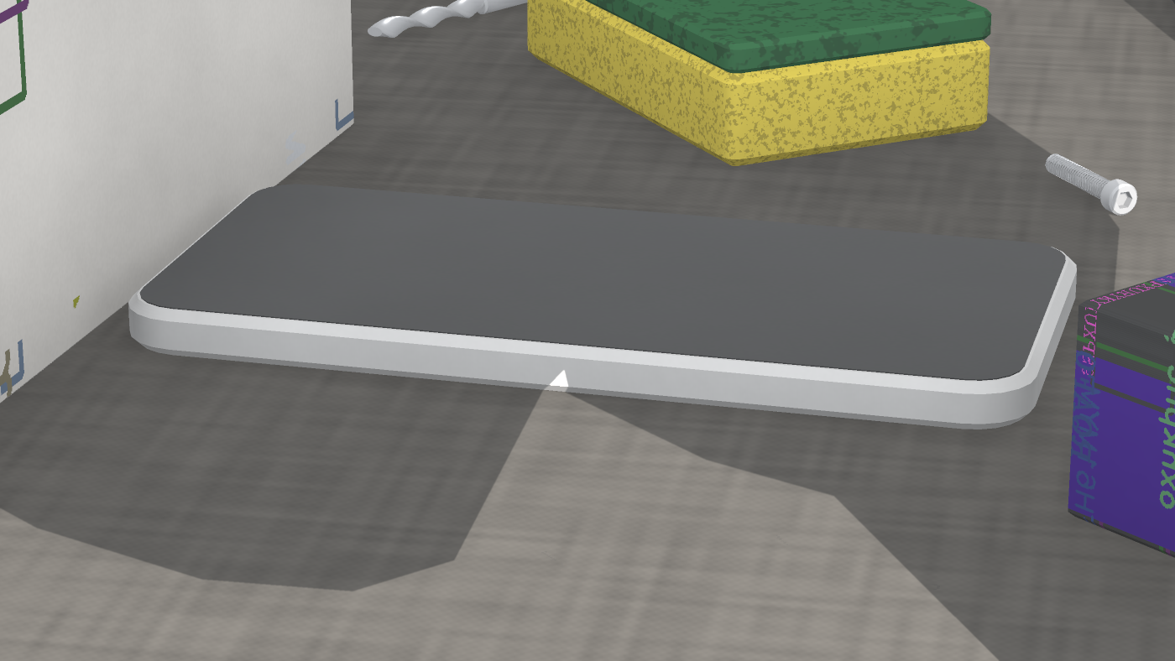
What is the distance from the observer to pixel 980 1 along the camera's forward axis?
0.778 meters

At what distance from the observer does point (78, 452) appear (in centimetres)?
51.8

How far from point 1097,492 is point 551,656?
90 millimetres

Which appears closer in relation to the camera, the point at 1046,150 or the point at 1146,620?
the point at 1146,620

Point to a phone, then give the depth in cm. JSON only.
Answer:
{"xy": [619, 304], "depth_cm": 55.7}

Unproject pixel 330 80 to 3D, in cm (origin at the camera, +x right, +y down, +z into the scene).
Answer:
(-5.1, -5.0, 66.6)

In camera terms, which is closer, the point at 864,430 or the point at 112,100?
the point at 864,430

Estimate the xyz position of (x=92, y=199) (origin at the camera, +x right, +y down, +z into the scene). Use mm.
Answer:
(-83, -22, 562)

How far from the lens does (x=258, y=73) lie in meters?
0.629

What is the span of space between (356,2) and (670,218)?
0.198 meters

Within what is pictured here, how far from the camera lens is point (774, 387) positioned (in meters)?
0.531

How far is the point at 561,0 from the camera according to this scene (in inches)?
27.99

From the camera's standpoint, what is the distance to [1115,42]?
0.744 meters

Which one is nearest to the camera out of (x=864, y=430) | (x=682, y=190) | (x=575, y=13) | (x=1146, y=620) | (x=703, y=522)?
(x=1146, y=620)

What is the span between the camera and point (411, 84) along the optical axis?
71.2 centimetres

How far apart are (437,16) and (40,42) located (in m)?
0.227

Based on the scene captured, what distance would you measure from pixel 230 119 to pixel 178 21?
33mm

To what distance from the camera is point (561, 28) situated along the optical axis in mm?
713
